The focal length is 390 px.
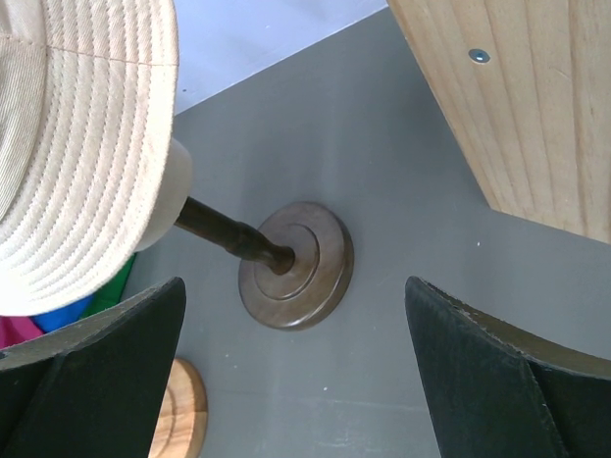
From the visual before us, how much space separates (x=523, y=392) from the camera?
0.07 m

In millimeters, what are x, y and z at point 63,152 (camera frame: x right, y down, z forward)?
(-111, -35, 175)

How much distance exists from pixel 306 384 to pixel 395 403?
9.8 centimetres

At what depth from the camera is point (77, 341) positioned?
0.08 m

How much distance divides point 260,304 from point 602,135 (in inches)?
13.87

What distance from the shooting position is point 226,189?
0.60 metres

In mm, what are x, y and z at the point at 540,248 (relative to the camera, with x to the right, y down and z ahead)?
(198, 16, 320)

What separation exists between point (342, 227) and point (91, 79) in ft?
1.01

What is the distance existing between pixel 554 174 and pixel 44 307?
0.33m

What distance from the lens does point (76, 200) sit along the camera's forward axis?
185mm

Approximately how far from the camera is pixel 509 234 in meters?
0.34

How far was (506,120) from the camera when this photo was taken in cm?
21.5

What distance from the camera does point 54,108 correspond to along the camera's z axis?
0.17 metres

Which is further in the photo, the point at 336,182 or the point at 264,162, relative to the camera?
the point at 264,162

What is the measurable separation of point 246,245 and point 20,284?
199 mm

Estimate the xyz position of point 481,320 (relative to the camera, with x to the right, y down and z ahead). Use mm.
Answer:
(46, 24, 101)

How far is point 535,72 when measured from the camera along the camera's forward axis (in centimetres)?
17.1

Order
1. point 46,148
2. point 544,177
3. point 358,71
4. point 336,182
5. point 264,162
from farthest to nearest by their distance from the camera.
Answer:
1. point 264,162
2. point 358,71
3. point 336,182
4. point 544,177
5. point 46,148

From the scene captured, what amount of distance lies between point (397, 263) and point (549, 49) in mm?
259

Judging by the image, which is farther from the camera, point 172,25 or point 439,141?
point 439,141

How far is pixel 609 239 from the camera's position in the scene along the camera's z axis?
28.8 cm

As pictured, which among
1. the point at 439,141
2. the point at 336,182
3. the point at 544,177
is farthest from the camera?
the point at 336,182

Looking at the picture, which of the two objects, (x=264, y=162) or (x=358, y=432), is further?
(x=264, y=162)
